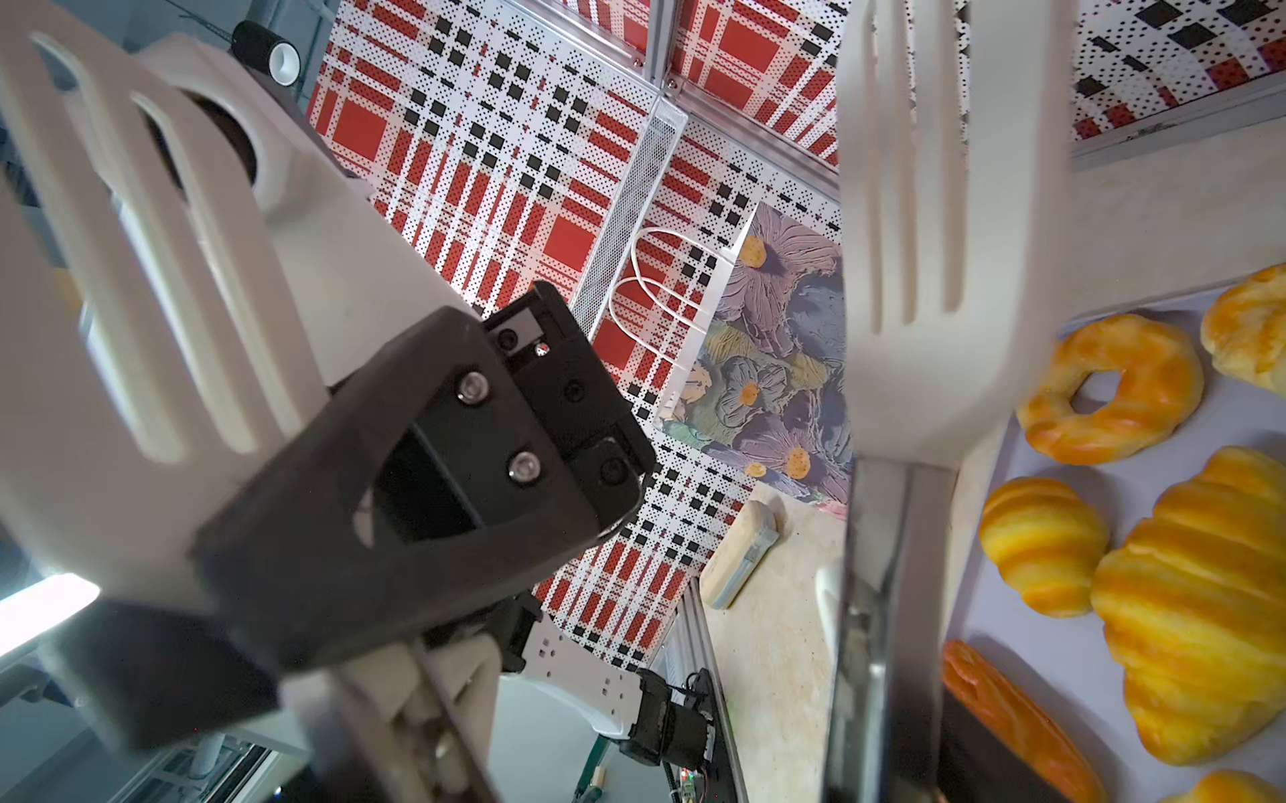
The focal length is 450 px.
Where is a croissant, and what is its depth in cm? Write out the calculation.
Position in the image: (1042, 533)
Edges: (1025, 603), (1057, 481)
Apparent size = sqrt((1057 - 1025)**2 + (603 - 481)**2) = 126 px
Physical size ~ 8.0 cm
Distance = focal length * physical size / apparent size = 450 * 8.0 / 126 = 28.6 cm
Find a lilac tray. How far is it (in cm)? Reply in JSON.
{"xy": [1051, 654], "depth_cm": 29.2}
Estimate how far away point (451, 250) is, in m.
0.774
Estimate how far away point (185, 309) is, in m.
0.058
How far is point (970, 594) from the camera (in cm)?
36.0
